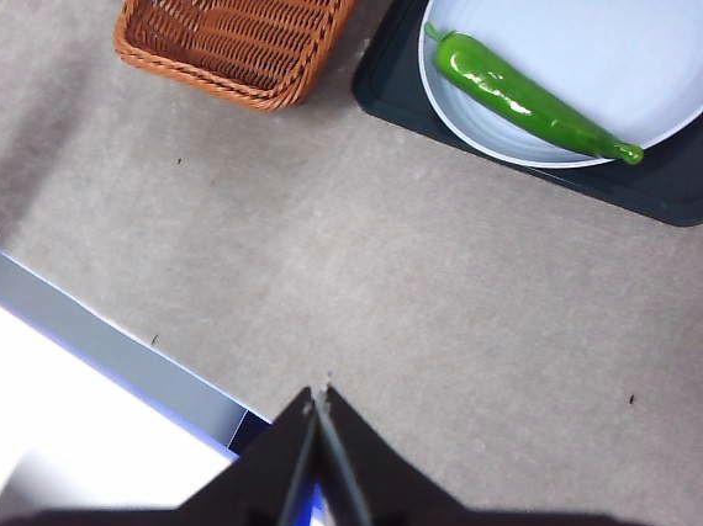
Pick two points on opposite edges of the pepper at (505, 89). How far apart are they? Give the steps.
Physical size ~ 14.2 cm
Edge pixels: (434, 43), (611, 158)
Size in the image = sqrt((611 - 434)**2 + (158 - 43)**2) = 211 px
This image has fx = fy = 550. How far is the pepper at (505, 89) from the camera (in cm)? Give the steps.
Depth = focal length * physical size / size in the image = 550 * 14.2 / 211 = 37.0 cm
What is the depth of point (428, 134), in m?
0.41
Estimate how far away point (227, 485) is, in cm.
8.5
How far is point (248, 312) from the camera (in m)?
0.44
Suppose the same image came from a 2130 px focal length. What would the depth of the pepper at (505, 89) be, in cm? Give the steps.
Depth = focal length * physical size / size in the image = 2130 * 14.2 / 211 = 143.3 cm
